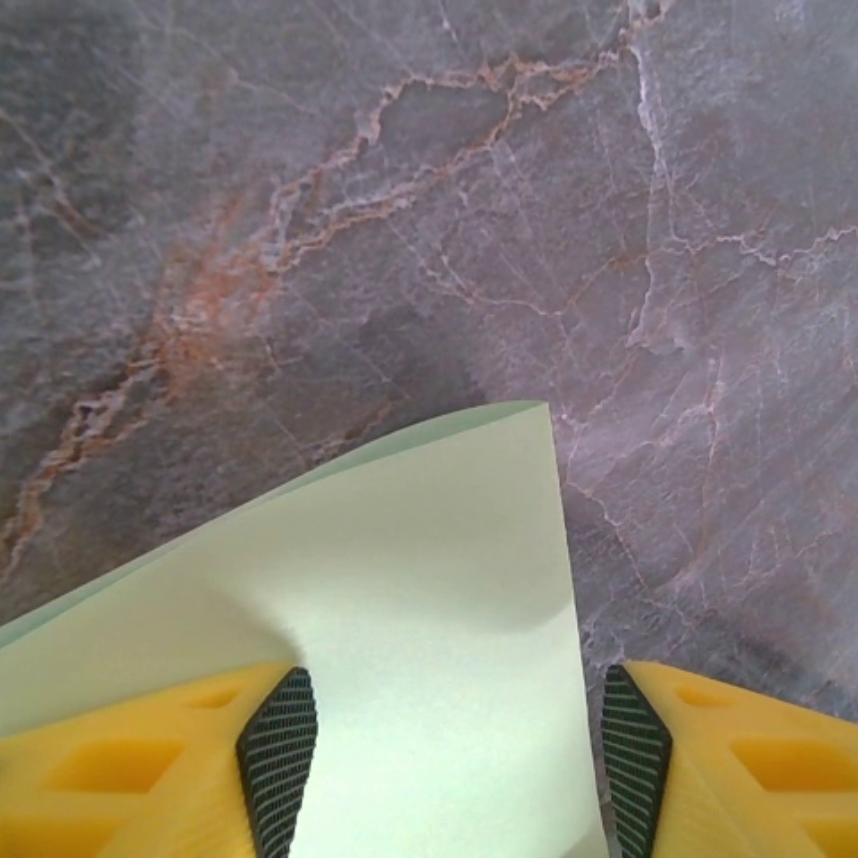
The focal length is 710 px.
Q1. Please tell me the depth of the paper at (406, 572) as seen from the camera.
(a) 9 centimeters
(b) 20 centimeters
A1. (a) 9 centimeters

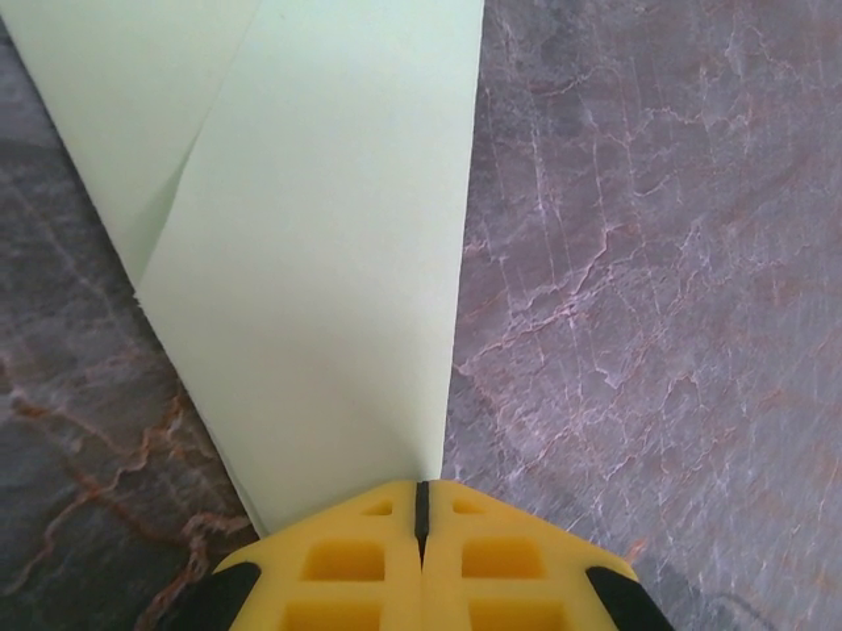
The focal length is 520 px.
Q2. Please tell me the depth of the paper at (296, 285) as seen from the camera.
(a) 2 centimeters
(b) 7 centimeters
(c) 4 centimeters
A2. (b) 7 centimeters

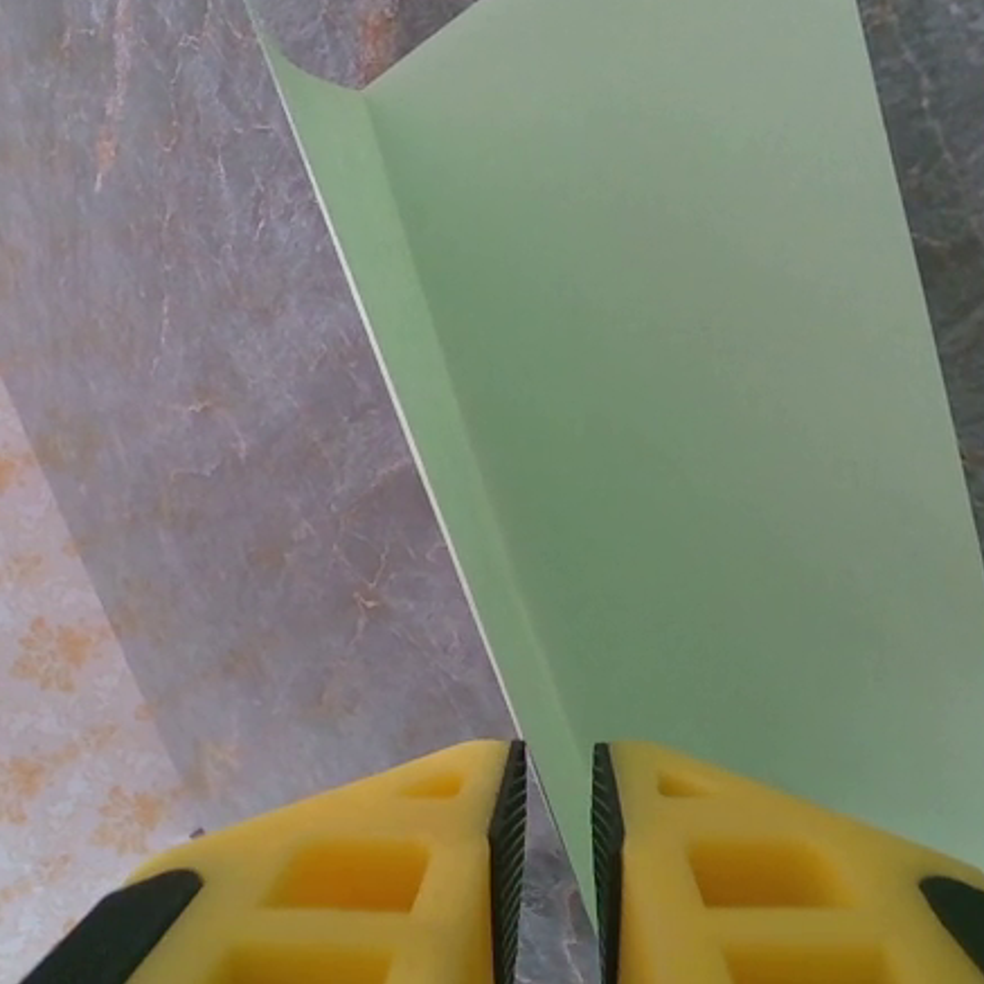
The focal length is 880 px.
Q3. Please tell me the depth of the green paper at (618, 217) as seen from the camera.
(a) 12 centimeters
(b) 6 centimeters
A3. (a) 12 centimeters

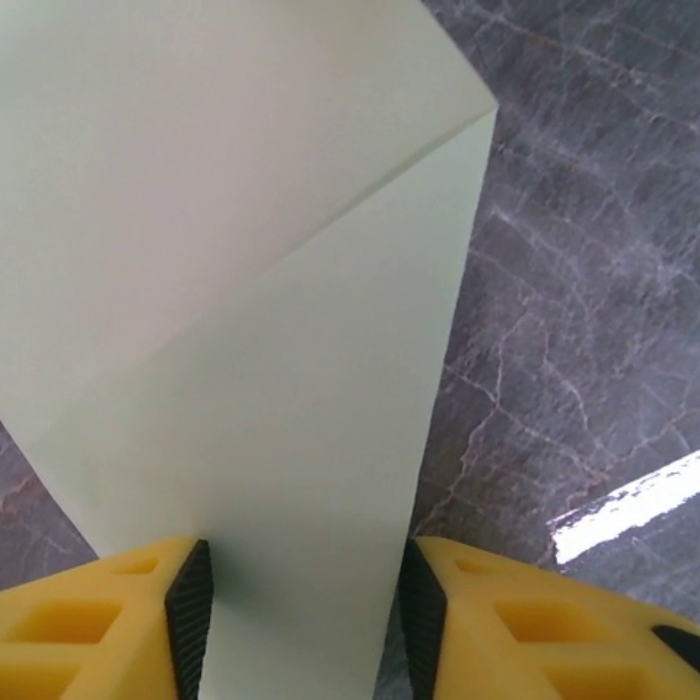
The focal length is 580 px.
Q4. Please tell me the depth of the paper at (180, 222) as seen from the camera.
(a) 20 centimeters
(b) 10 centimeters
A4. (b) 10 centimeters

